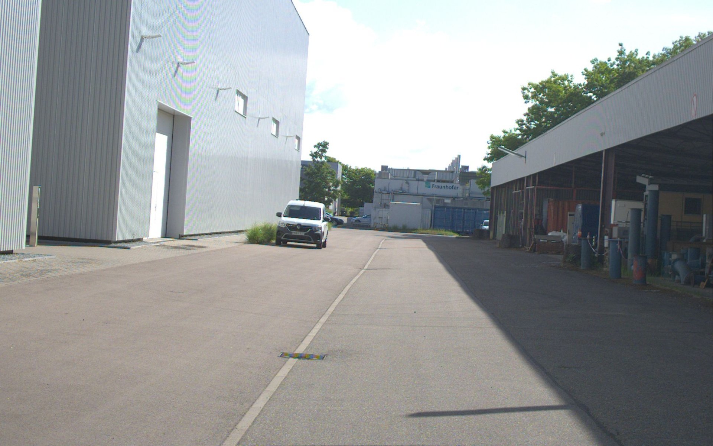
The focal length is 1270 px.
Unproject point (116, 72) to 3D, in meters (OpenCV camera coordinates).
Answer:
(-6.56, -4.00, 35.09)

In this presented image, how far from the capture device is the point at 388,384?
38.0 ft

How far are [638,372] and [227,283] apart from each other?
38.9ft

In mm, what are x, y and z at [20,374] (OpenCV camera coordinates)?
(-2707, 1253, 10309)

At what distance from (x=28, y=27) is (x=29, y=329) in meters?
12.9

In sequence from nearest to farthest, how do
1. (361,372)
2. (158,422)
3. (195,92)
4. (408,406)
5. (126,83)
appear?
(158,422) → (408,406) → (361,372) → (126,83) → (195,92)

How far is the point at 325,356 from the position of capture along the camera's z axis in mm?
14046

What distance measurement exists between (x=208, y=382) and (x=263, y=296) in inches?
402

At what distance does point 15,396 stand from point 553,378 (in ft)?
16.9

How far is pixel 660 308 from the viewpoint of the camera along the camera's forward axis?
942 inches

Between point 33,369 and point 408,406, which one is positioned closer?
point 408,406

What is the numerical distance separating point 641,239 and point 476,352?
24216 mm

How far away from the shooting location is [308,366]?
12981 millimetres

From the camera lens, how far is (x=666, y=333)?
17952mm

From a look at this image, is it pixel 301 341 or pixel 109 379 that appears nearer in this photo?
pixel 109 379

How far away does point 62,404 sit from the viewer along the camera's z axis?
9205mm

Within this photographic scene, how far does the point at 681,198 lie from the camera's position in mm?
42606

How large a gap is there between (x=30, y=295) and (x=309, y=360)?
17.4ft

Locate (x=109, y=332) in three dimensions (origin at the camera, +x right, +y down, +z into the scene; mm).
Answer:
(-2715, 1261, 14136)

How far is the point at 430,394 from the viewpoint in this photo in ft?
35.6

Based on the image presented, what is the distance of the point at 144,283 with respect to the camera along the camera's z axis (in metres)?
21.5

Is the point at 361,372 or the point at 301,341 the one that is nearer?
the point at 361,372

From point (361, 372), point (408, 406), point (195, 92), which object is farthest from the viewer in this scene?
point (195, 92)
